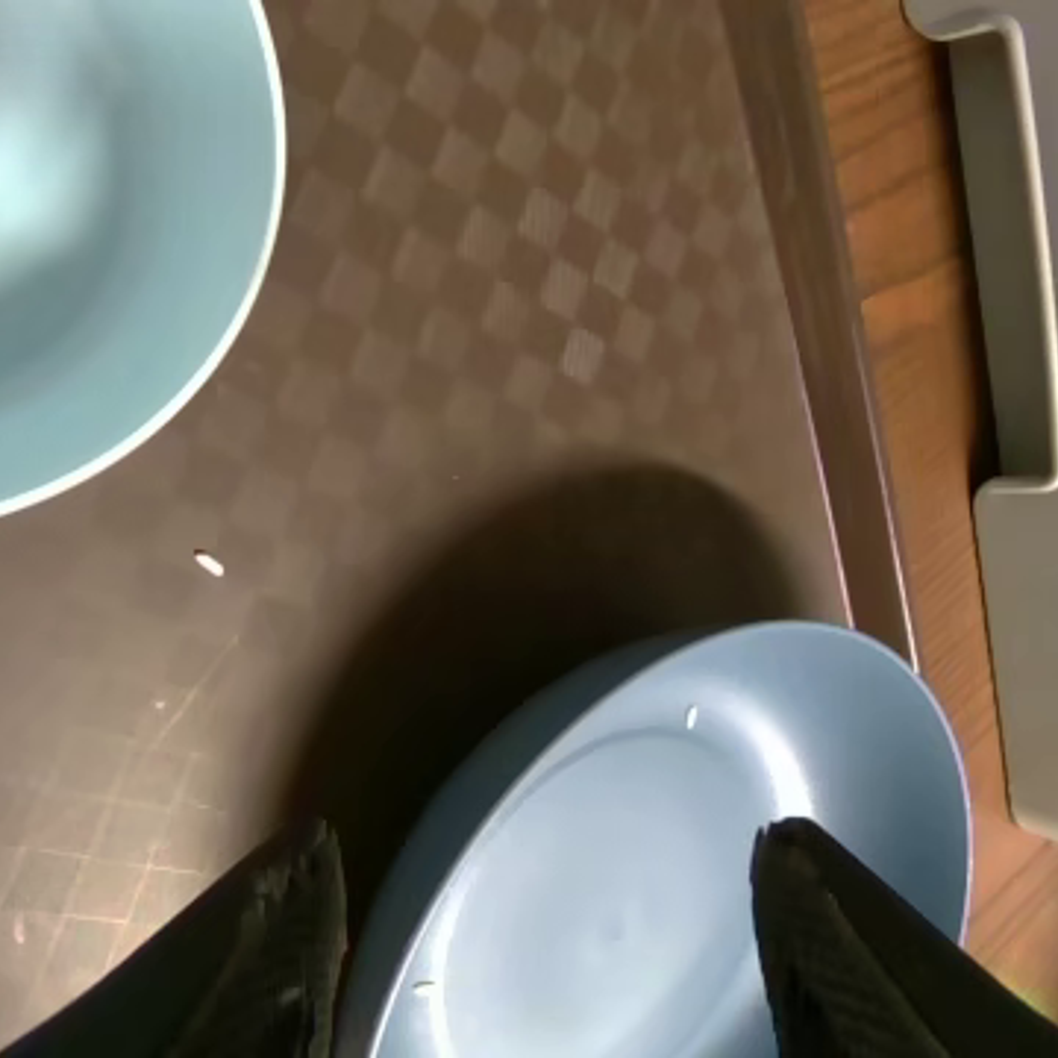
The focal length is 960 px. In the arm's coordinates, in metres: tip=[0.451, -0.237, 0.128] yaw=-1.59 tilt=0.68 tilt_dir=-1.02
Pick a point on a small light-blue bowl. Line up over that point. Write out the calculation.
Small light-blue bowl: at (556, 944)
Where the gripper would land: (205, 628)
Offset right in the image ≈ 0.093 m
Offset up in the image ≈ -0.100 m
Image right, in the arm's axes = (cos(yaw), sin(yaw)) = (cos(-1.59), sin(-1.59)) = (-0.019, -1.000)
Image up, in the arm's axes = (-sin(yaw), cos(yaw)) = (1.000, -0.019)
Move = offset right × image right + offset up × image up = 0.093 × (-0.019, -1.000) + (-0.100) × (1.000, -0.019) = (-0.102, -0.091) m
New position = tip + move = (0.451, -0.237) + (-0.102, -0.091) = (0.349, -0.328) m
Distance to move = √((-0.102)² + (-0.091)²) = 0.137 m
Lined up before the move (within 0.02 m)? 0.137 ≥ 0.02, so no
